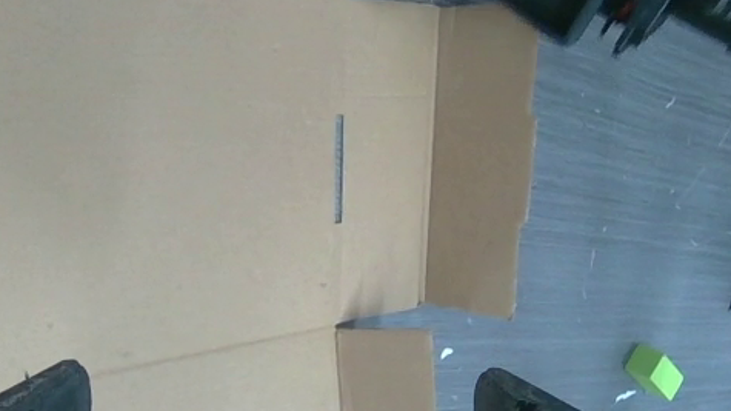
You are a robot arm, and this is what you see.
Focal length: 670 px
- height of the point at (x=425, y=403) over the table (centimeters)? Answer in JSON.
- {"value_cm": 5.0}
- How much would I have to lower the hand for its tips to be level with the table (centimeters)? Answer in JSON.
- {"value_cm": 18.9}
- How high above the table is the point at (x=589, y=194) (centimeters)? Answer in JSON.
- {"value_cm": 0.0}
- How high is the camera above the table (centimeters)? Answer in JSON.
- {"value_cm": 30.9}
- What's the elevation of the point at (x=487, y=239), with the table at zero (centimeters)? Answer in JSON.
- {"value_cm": 3.7}
